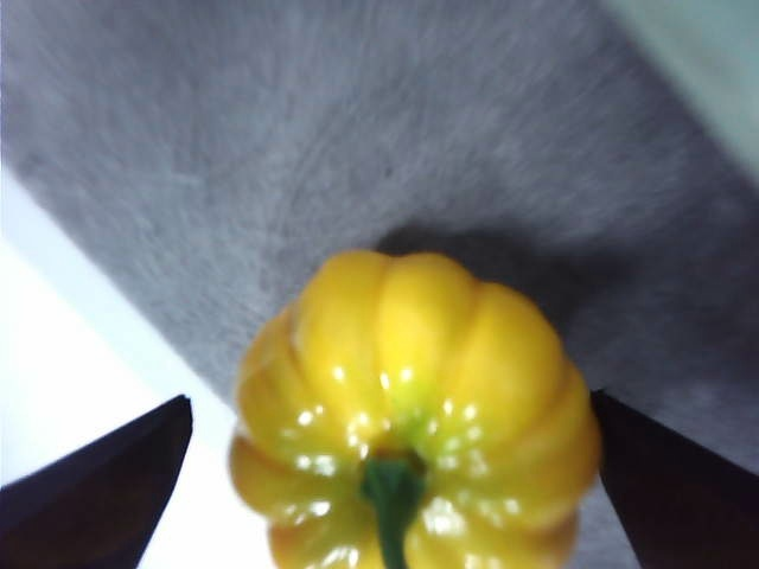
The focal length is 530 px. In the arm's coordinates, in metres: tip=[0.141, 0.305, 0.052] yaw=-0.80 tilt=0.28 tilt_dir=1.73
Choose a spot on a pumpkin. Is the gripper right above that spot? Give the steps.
Pumpkin: pixel (415, 404)
Going straight down, the gripper lands at: (393, 411)
Error right in the picture ≈ 0.010 m
Error up in the picture ≈ 0.014 m
Picture right, in the arm's axes = (cos(yaw), sin(yaw)) = (cos(-0.80), sin(-0.80)) = (0.697, -0.717)
Picture up, in the arm's axes = (-sin(yaw), cos(yaw)) = (0.717, 0.697)
Move = error right × picture right + error up × picture up = 0.010 × (0.697, -0.717) + 0.014 × (0.717, 0.697) = (0.017, 0.003) m
Target = tip + move = (0.141, 0.305) + (0.017, 0.003) = (0.158, 0.308) m
Length of the move = √(0.017² + 0.003²) = 0.017 m
Lined up (within 0.02 m)? 0.017 < 0.02, so yes
